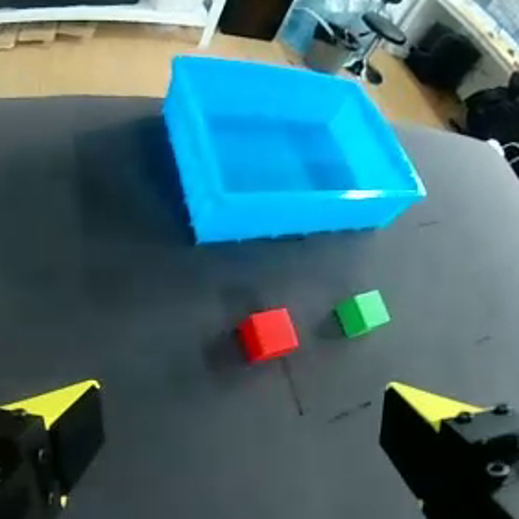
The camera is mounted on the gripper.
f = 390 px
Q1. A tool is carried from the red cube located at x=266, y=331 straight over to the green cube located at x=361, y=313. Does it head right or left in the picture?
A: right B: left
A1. A

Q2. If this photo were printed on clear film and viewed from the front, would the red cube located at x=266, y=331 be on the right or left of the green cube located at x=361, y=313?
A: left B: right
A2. A

